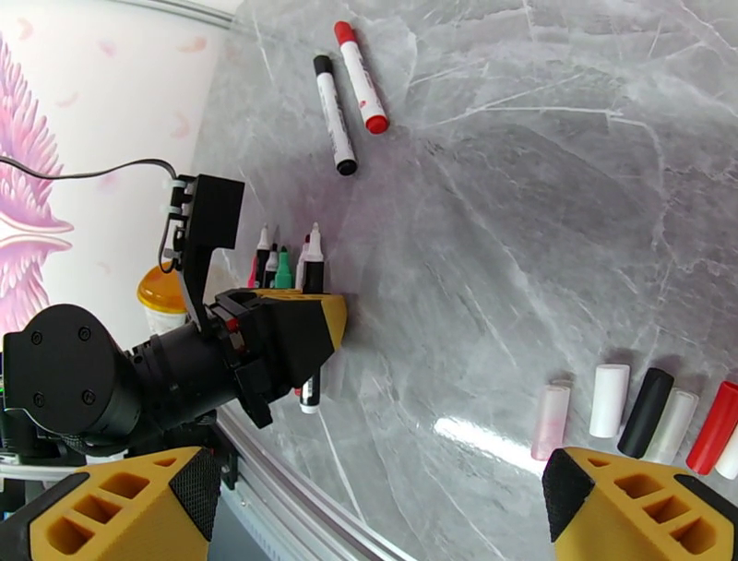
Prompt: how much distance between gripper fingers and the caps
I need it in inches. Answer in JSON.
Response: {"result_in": 4.5}

